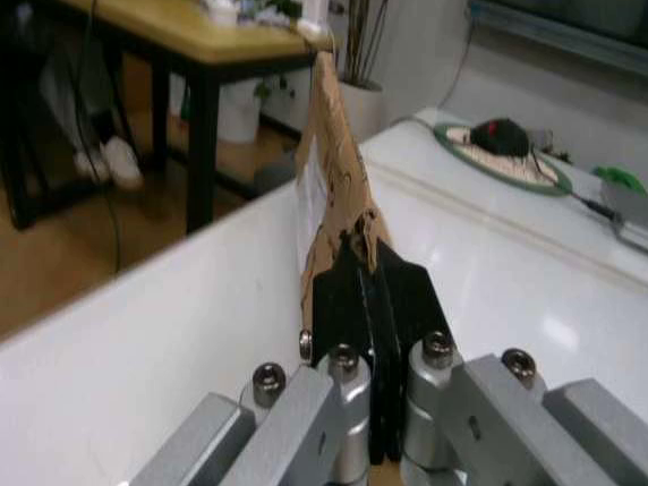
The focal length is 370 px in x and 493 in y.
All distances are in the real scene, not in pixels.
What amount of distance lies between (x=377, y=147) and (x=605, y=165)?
82.08 inches

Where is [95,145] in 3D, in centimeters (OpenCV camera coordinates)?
(-93.8, -30.0, 150.9)

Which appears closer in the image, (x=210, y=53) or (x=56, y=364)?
(x=56, y=364)

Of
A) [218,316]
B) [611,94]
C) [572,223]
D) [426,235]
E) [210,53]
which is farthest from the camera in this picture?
[611,94]

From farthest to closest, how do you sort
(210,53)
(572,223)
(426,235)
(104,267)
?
1. (104,267)
2. (210,53)
3. (572,223)
4. (426,235)

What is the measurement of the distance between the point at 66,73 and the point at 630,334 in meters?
1.718

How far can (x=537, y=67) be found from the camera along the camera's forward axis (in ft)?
6.636

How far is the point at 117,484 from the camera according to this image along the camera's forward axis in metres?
0.135

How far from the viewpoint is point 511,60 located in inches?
81.71

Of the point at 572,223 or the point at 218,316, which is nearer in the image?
the point at 218,316

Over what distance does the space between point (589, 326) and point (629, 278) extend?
131mm

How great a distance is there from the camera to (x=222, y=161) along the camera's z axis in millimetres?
2302

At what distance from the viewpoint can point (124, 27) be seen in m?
0.912

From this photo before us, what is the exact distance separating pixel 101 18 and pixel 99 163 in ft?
2.396

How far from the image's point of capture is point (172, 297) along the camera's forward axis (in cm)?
21.3

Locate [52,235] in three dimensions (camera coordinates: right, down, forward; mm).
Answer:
(-1082, -23, 1456)

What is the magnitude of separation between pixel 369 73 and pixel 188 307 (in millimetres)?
2453

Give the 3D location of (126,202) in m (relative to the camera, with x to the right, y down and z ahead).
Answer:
(-0.942, -0.145, 1.750)

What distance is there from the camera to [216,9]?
42.30 inches

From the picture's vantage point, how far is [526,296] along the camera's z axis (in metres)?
0.295

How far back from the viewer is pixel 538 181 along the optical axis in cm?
52.8

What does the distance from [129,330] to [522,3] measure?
2.233 m

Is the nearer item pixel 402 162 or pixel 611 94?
pixel 402 162
